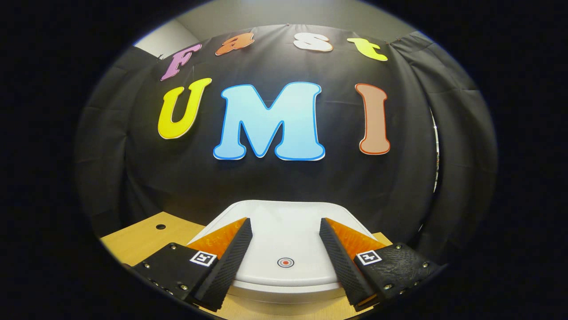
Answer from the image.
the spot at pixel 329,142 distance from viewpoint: 411 millimetres.
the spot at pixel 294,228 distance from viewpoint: 167 millimetres.
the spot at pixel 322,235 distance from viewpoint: 139 millimetres.
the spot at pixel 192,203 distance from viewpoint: 476 millimetres.
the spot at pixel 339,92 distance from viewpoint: 397 millimetres.
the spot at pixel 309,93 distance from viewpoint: 393 millimetres.
